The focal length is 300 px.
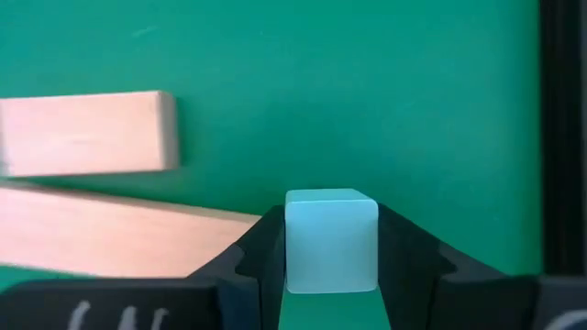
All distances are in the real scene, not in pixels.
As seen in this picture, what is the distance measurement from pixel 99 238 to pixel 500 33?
0.192 meters

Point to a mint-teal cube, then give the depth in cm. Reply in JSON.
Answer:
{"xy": [331, 240], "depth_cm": 9.2}

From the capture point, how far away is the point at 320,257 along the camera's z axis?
0.092 meters

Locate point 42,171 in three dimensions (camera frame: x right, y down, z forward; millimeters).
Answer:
(-104, 2, 121)

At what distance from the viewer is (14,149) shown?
12.0cm

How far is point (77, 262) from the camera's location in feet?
0.405

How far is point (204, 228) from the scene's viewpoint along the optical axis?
12.1 cm

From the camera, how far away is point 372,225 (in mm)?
91

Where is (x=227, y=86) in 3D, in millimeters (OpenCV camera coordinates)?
(-30, -37, 135)

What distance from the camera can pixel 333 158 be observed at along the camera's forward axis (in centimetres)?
13.5

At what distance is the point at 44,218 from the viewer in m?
0.123

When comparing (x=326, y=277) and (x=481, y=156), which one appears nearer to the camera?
(x=326, y=277)

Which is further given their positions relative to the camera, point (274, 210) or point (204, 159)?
point (204, 159)

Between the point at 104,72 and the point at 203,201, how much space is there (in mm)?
75

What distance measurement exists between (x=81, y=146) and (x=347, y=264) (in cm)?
11.4

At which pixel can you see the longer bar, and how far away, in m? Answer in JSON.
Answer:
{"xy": [120, 240], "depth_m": 0.122}

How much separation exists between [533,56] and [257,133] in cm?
12.5

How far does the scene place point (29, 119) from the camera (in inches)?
4.70
